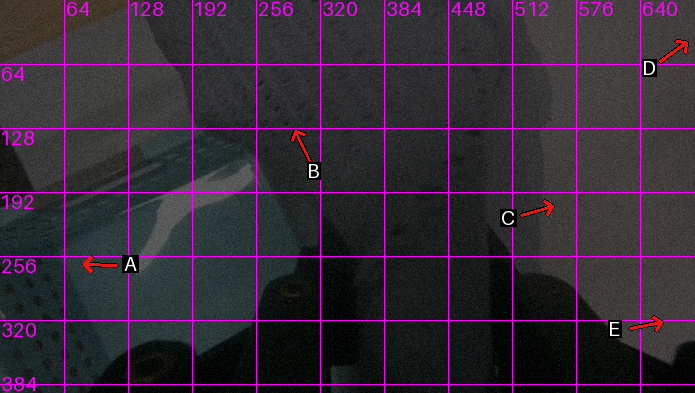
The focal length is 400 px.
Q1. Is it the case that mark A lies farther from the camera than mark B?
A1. yes

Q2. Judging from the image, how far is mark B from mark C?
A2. Straight line: 32.7cm.

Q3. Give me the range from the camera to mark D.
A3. Depth: 33.8cm.

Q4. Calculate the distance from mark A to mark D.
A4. The distance is about 55.5cm.

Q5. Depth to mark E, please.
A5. I'd estimate 34.6cm.

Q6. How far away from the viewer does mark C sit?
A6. It's roughly 34.1cm from the lens.

